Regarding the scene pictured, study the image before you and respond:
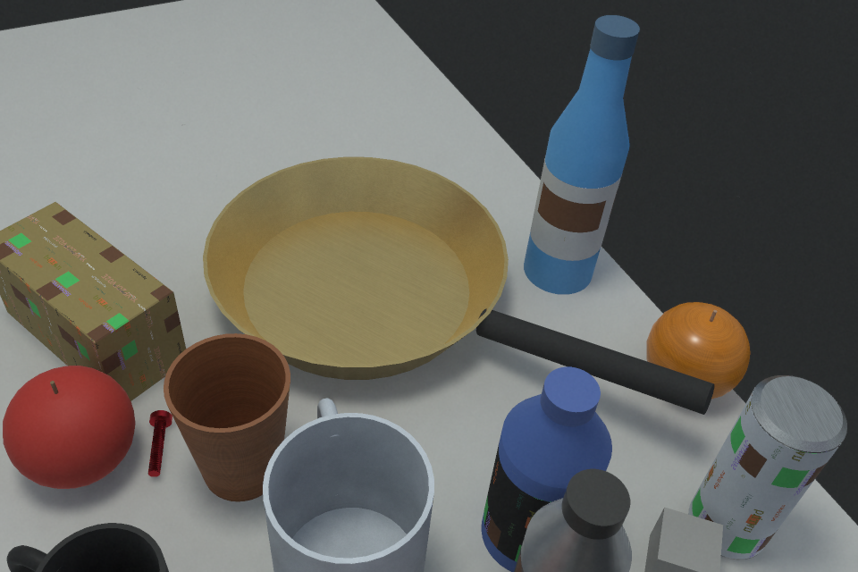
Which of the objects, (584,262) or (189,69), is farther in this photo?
(189,69)

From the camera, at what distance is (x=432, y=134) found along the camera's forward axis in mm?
859

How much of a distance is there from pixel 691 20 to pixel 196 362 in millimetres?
2156

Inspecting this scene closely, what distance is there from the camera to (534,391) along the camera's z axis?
0.638m

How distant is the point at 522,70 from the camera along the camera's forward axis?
209.8 cm

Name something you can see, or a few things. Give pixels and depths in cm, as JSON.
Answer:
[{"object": "bolt", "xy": [158, 440], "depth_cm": 57.4}, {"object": "mug", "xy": [349, 496], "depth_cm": 54.6}]

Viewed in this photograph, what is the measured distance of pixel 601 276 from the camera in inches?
28.74

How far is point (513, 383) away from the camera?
2.106ft

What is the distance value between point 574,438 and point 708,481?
138 millimetres

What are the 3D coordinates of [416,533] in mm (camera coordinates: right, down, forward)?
(-6, 128, 437)

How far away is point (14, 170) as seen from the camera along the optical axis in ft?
2.553

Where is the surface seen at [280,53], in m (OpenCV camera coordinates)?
(-0.168, -0.262, 0.949)

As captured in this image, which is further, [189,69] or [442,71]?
[442,71]

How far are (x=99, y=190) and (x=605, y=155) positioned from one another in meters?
0.455

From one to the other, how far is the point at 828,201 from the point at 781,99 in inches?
15.35

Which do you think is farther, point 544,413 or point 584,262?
point 584,262

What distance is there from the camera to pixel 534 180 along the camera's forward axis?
2.683ft

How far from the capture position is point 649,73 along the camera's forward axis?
6.972 ft
